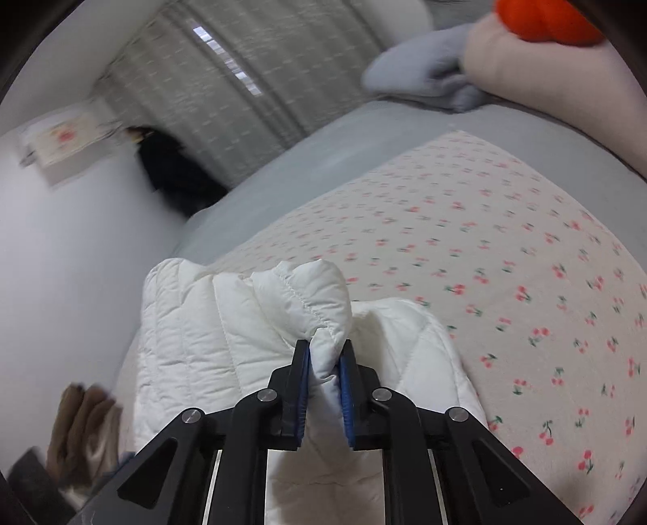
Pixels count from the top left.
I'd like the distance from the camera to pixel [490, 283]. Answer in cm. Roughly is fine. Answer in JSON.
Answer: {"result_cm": 21}
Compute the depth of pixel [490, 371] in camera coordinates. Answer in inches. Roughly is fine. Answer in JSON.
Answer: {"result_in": 7}
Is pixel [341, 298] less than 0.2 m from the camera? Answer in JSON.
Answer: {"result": true}
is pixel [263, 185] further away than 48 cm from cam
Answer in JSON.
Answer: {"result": true}
